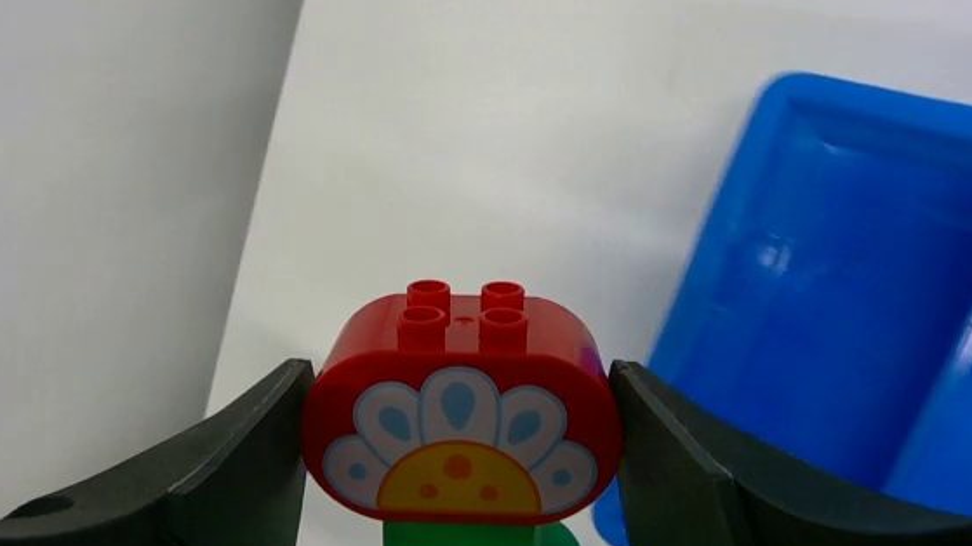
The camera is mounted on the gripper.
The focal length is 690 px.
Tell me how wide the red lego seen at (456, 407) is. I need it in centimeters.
5.7 centimeters
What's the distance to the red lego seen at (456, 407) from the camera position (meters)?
0.127 meters
